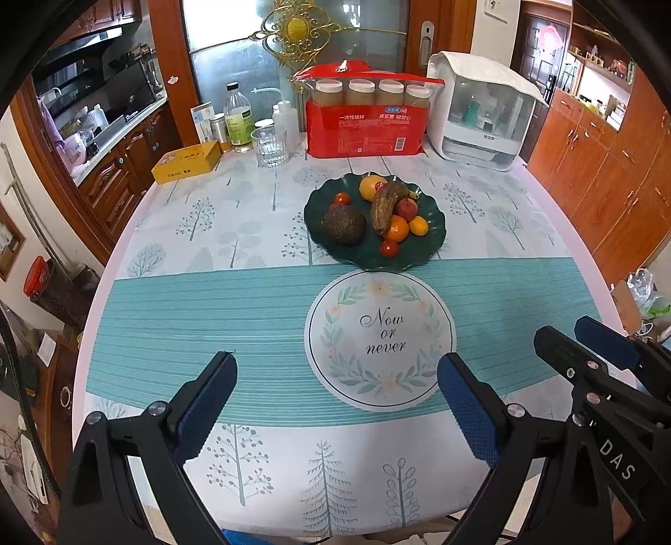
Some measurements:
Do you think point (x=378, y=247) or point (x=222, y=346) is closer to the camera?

Point (x=222, y=346)

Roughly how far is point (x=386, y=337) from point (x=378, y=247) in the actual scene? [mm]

Approximately 150 mm

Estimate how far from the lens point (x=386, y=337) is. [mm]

Approximately 329 mm

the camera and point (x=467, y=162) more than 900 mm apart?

No

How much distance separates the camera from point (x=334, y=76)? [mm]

Approximately 399 mm

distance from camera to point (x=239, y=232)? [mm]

Approximately 436 mm

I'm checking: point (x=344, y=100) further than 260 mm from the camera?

Yes

